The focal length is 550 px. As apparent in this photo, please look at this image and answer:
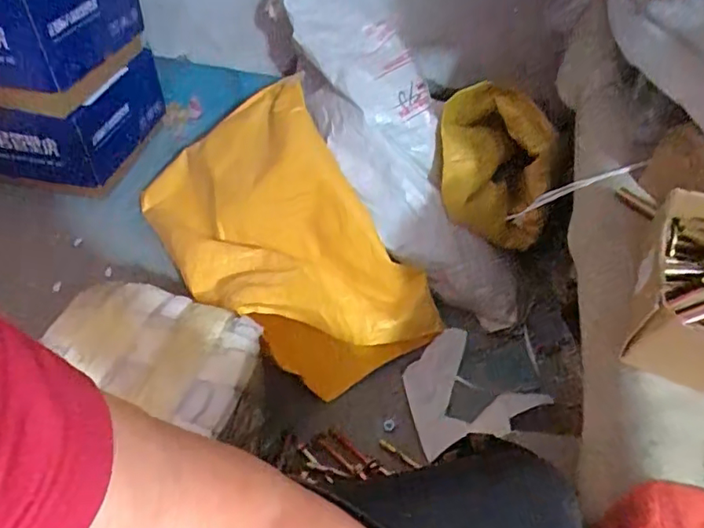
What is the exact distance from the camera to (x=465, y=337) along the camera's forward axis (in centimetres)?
92.7

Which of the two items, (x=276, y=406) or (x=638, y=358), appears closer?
(x=638, y=358)

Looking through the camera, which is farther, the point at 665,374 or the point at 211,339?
the point at 211,339

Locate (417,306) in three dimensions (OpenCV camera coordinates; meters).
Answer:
(0.113, 0.072, 0.954)

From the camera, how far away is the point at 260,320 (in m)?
0.75

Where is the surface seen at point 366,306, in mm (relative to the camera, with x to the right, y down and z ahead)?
(23, 67, 886)

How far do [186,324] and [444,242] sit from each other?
47.8cm

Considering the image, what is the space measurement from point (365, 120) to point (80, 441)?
91.2cm

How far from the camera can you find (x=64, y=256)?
767 millimetres

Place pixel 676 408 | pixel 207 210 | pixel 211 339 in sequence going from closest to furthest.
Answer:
pixel 676 408, pixel 211 339, pixel 207 210

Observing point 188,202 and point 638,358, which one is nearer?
point 638,358

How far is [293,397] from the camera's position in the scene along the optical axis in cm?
79.3

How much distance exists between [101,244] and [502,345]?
0.79 meters

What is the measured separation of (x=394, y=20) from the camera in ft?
3.87

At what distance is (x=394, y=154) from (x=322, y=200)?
0.17m

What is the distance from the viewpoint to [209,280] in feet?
3.23

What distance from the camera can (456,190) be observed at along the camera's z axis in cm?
102.6

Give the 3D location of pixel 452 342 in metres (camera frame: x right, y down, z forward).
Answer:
(0.167, 0.131, 0.922)

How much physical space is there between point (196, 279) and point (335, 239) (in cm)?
29.5

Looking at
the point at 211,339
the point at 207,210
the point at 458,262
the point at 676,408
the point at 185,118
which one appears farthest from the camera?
the point at 185,118

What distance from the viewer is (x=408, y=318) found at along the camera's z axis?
912 millimetres

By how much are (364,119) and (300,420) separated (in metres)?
0.55

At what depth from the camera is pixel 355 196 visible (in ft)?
3.44
